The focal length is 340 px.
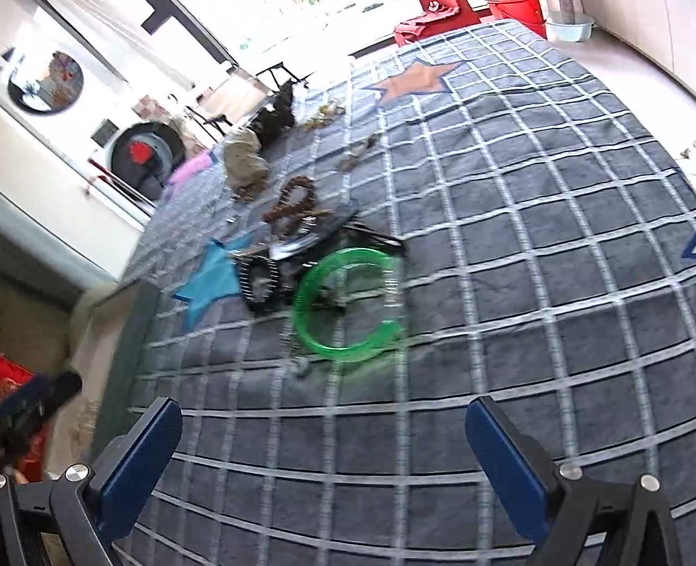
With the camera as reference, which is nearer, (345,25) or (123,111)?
(123,111)

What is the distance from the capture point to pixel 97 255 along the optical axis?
1.044m

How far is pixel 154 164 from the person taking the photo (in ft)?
5.531

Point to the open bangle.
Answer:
(346, 309)

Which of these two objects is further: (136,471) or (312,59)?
(312,59)

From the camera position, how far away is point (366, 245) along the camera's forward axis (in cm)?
24.9

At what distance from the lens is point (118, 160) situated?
1.435 m

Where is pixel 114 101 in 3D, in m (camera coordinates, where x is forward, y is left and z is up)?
(1.452, 1.363, 1.130)

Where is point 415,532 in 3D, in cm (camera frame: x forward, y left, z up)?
(12.8, -3.6, -11.9)

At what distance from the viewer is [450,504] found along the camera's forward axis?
0.427ft

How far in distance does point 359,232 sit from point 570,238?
0.148 meters

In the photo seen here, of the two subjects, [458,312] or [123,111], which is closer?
[458,312]

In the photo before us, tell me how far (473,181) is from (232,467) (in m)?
0.268

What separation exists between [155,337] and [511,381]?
1.174 ft

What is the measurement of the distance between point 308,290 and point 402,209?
9.4 centimetres

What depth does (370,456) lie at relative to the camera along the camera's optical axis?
16.3 centimetres

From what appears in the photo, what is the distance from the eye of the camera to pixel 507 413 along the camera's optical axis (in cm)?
14.2

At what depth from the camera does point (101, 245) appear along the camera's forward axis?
1.074 meters
